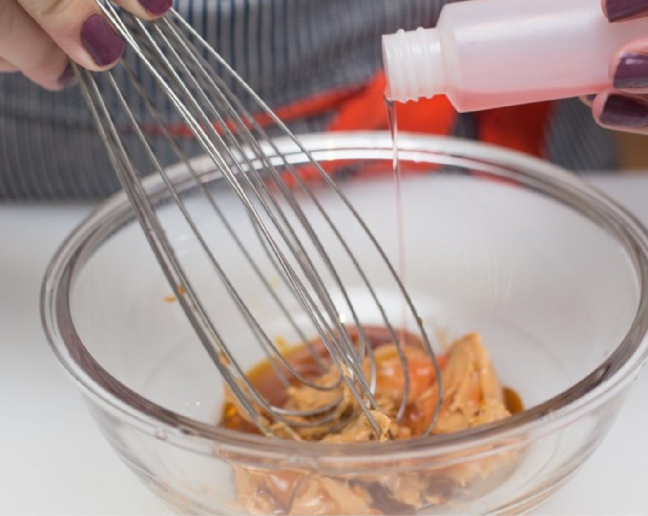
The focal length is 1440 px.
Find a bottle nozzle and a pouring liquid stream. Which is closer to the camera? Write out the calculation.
Bottle nozzle: pixel (413, 64), depth ≈ 41.1 cm
Pouring liquid stream: pixel (398, 203), depth ≈ 48.1 cm
Compare the depths: 41.1 < 48.1
Answer: bottle nozzle
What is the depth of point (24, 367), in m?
0.502
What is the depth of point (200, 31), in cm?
59.0
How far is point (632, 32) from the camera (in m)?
0.414
